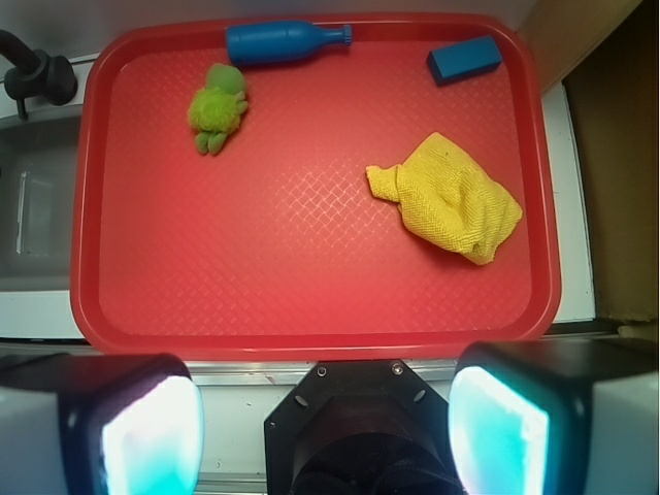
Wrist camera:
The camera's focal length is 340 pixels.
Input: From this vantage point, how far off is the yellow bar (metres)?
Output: No yellow bar visible
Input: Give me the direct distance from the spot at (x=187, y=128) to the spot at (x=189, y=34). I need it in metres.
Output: 0.10 m
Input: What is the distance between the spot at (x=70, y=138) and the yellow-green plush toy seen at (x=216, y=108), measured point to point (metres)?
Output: 0.18 m
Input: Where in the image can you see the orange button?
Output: Can't see any orange button
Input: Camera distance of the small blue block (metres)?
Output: 0.32 m
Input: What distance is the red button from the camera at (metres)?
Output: No red button in view
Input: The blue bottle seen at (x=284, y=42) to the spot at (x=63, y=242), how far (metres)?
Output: 0.31 m
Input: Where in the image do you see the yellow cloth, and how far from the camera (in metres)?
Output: (x=448, y=199), 0.29 m
